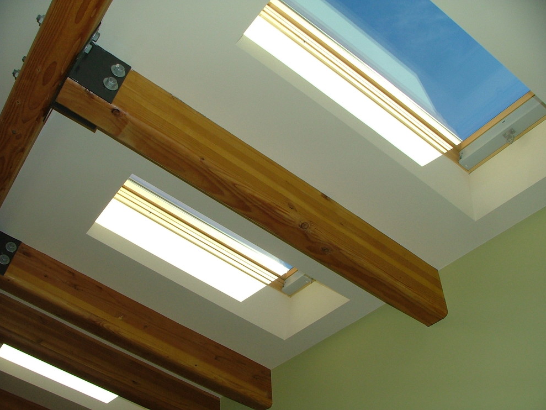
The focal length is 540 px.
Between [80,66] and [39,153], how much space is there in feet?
2.07

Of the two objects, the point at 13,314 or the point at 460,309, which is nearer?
the point at 460,309

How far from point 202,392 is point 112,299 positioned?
117 centimetres

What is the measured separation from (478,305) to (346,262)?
0.62 m

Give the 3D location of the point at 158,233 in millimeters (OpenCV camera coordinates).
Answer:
(-635, 157, 2972)

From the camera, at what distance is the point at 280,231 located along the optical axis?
2.14 meters

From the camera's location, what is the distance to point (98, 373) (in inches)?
135

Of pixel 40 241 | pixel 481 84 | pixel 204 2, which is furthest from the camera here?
pixel 40 241

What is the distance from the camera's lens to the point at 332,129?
211cm

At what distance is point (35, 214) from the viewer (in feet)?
8.56

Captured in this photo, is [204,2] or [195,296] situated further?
[195,296]

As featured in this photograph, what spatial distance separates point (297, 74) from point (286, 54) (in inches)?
4.8

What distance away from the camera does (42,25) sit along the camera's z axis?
1628 mm

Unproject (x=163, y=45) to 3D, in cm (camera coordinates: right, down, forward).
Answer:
(-39, -57, 193)

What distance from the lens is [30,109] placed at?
1.90 m

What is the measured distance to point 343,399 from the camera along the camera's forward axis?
278 cm

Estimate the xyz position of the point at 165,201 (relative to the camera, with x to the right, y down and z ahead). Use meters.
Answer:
(-0.57, -0.02, 2.84)

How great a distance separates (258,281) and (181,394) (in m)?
1.12

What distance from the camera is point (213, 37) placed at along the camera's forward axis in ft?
6.23

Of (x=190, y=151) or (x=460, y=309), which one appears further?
(x=460, y=309)

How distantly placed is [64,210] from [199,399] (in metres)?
1.82

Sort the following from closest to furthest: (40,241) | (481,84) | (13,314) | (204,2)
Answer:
(204,2) < (481,84) < (40,241) < (13,314)

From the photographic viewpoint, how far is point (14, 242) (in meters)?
2.78
